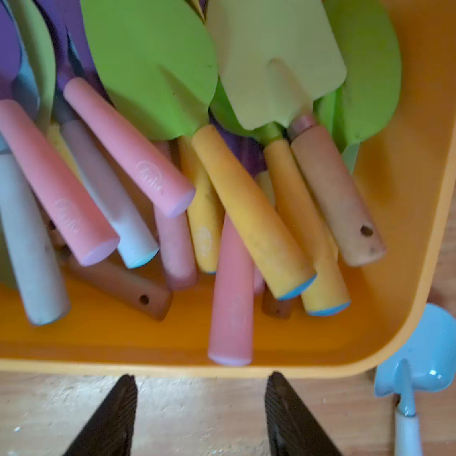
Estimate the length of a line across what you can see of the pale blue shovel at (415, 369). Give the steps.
Real size ~ 13.2 cm
Edges: (394, 446), (434, 305)
Size in pixels = sqrt((434 - 394)**2 + (446 - 305)**2) = 147 px
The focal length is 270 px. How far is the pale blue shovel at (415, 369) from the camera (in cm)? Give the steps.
Distance from the camera = focal length * real size / size in pixels = 270 * 13.2 / 147 = 24.2 cm
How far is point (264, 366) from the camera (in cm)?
16.3
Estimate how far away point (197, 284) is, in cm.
20.4
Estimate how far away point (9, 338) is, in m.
0.168
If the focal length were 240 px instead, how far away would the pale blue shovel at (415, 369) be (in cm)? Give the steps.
Distance from the camera = focal length * real size / size in pixels = 240 * 13.2 / 147 = 21.6 cm
